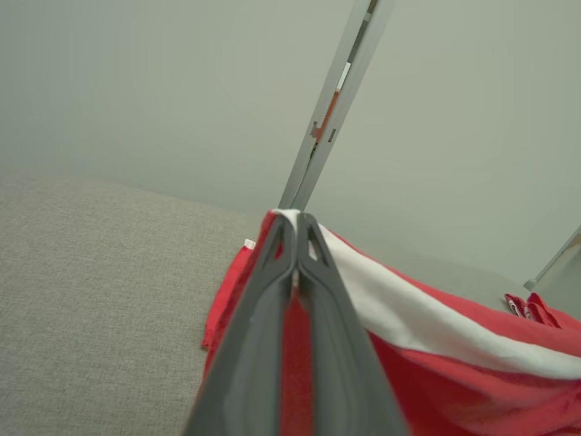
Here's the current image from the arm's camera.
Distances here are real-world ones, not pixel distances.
what is distance between the point at (92, 125) and the point at (550, 232)
Use a full sentence.
Answer:
The point at (92, 125) and the point at (550, 232) are 1.401 m apart.
what is distance between the point at (446, 175) and the point at (322, 294)
Use a full sentence.
Answer:
The point at (446, 175) and the point at (322, 294) are 0.879 m apart.
what is distance between the point at (496, 140) and the point at (433, 152)
Use a full sentence.
Answer:
The point at (496, 140) and the point at (433, 152) are 0.183 m apart.
